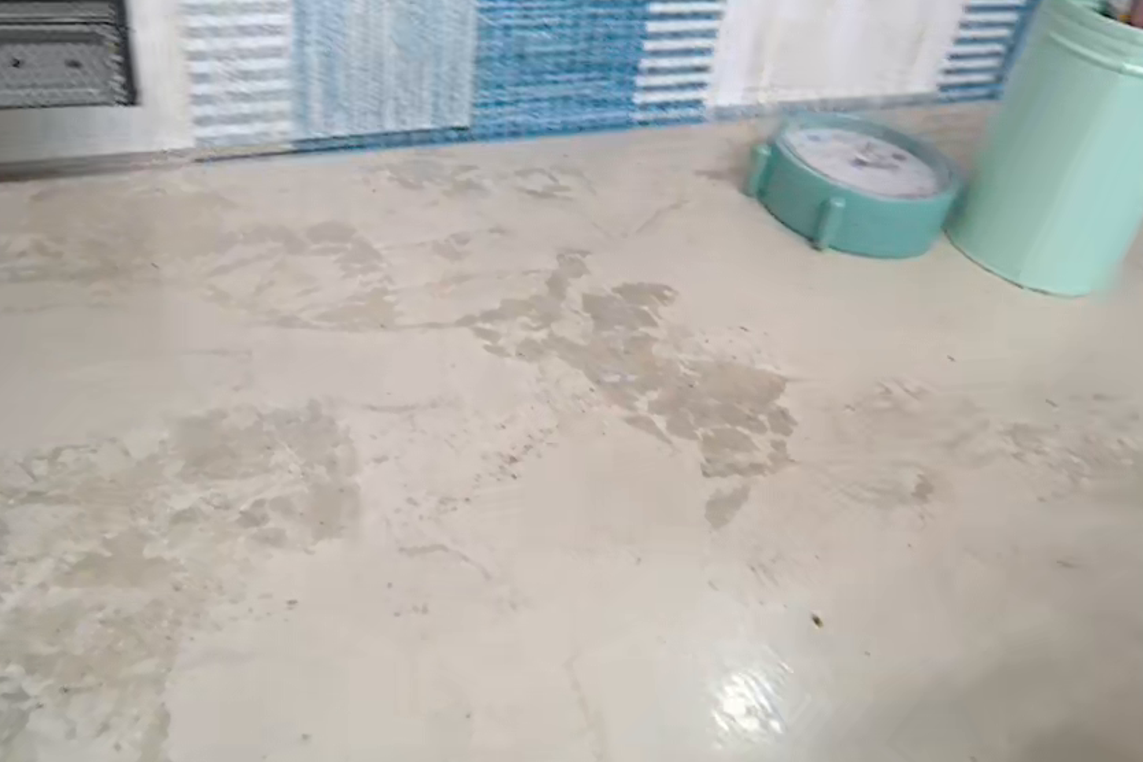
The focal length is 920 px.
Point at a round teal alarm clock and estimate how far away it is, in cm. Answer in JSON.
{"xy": [847, 181], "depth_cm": 57.5}
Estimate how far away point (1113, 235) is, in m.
0.557
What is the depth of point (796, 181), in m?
0.591
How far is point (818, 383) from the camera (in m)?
0.475
